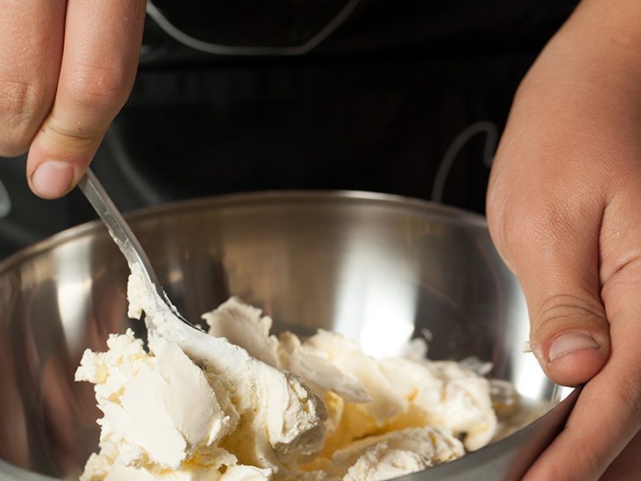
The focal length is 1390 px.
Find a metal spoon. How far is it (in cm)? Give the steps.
Location: (125, 239)
Edge pixels: (83, 174), (199, 330)
Size in the image = √((199 − 83)² + (330 − 174)²) = 194 px
Real size ≈ 7.1 cm
Depth = focal length × real size ÷ size in the image = 1390 × 7.1 ÷ 194 = 50.9 cm
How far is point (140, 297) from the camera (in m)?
0.505
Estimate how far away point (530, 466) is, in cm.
42.3
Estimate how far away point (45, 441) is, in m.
0.551
